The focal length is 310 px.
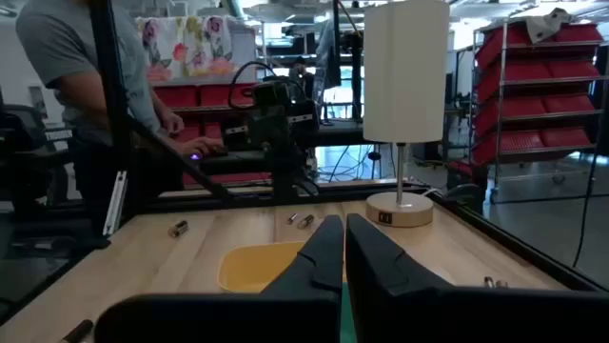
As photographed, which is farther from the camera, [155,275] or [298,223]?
[298,223]

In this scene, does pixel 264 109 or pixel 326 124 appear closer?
pixel 264 109

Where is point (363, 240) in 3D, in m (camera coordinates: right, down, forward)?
(0.015, 0.018, 0.082)

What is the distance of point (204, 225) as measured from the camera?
2.166ft

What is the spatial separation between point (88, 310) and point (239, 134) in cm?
35.7

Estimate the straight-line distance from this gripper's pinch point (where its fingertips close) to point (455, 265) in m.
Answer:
0.435

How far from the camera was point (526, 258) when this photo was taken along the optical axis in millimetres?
473

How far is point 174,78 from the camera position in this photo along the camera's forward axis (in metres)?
2.465

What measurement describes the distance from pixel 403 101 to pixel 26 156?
0.811 meters

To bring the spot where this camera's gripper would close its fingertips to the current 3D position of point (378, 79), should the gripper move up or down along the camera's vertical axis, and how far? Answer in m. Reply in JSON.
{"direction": "up", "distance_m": 0.191}

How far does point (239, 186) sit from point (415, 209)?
19.75 inches

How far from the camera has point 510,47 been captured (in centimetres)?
284.3

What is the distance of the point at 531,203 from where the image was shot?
10.151 feet

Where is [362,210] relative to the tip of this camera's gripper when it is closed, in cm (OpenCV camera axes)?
(11.5, 6.5, 60.6)

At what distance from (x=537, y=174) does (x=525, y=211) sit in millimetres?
646

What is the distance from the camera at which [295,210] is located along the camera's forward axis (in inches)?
28.86

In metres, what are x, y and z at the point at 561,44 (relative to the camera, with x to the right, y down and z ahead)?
(2.364, -1.203, 2.855)

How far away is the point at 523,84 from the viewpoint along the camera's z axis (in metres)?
2.937

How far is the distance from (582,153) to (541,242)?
6.166ft

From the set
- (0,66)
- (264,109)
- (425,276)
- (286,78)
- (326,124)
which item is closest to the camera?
(425,276)

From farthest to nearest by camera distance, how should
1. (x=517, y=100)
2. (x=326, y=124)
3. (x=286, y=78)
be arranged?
(x=517, y=100), (x=326, y=124), (x=286, y=78)

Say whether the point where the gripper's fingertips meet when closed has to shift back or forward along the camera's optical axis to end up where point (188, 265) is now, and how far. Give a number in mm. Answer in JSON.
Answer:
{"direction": "forward", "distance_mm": 388}

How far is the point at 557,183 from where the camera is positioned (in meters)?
3.323

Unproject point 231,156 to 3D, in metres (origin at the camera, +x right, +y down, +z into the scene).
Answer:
(-0.260, -0.059, 1.069)

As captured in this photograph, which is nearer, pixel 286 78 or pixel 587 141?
pixel 286 78

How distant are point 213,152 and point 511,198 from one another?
3.240 meters

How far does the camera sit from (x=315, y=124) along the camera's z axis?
589 millimetres
